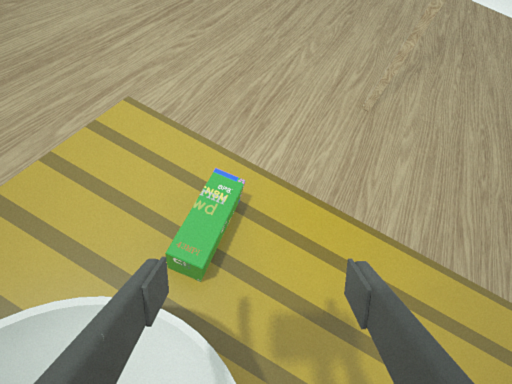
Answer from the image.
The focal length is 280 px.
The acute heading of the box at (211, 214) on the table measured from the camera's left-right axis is 70 deg.
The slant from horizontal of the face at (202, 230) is 0 deg.
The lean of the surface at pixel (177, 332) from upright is 14 deg.
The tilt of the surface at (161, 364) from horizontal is 55 deg.
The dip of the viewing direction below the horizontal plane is 55 deg.
